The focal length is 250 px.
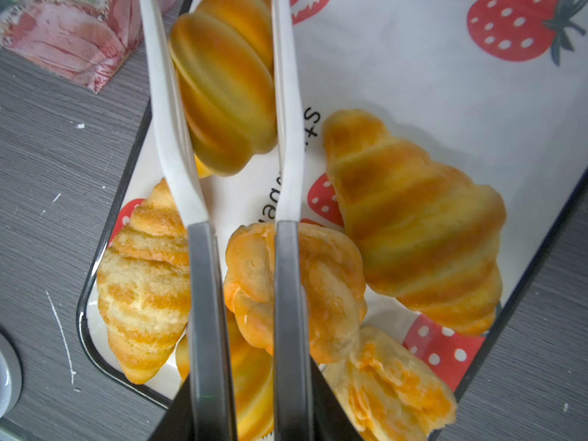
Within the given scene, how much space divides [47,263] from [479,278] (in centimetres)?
30.3

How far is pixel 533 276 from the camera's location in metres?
0.178

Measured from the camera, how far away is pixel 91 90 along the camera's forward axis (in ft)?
0.533

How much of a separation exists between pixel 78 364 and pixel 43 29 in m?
0.230

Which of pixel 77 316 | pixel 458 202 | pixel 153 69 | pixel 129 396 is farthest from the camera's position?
pixel 129 396

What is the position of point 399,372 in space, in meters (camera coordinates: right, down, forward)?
(0.058, 0.080, 0.149)

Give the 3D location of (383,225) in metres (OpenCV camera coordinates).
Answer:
(0.047, 0.003, 0.142)

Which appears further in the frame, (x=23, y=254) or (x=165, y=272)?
(x=23, y=254)

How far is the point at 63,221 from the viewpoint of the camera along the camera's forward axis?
0.174 meters

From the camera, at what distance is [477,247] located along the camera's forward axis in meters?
0.136

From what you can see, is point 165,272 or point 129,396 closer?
point 165,272

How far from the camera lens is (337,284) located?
14.1 centimetres

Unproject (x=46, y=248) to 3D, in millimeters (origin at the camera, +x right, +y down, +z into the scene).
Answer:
(-206, 22, 175)

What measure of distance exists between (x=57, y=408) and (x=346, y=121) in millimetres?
321

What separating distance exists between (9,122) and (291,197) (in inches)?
10.00

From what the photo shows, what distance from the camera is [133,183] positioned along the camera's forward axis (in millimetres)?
160

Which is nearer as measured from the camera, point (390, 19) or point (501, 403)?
point (390, 19)

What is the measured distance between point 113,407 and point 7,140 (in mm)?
228

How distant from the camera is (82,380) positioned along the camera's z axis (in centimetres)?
18.6

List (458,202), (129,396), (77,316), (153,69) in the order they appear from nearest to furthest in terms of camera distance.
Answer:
(153,69) < (458,202) < (77,316) < (129,396)

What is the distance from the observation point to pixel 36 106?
0.545 feet

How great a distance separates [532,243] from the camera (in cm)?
17.9

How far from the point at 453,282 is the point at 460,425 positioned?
0.424 feet
